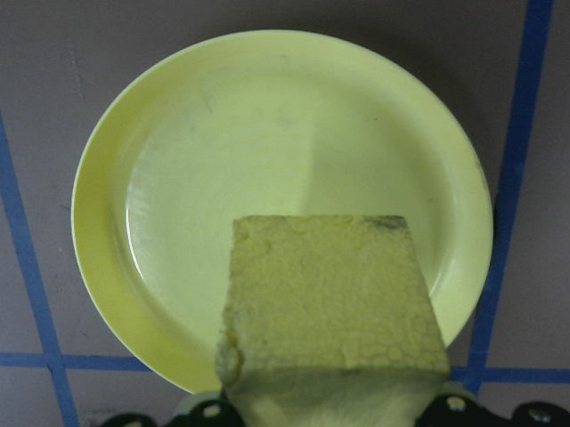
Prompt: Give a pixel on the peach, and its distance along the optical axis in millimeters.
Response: no peach visible

Prompt: What's the distance to the surface at column 483, row 222 from the camera position, in millimeters? Number only.
Response: 180

Prompt: Give a pixel on the yellow plate, and its distance along the optical axis in millimeters.
Response: column 177, row 177, 191mm

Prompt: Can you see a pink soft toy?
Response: no

Prompt: Does the photo show a yellow block?
Response: yes

Prompt: Could you tell me how far apart the surface at column 45, row 205 and the surface at column 124, row 207 really are, in millimeters? Number only.
Response: 42

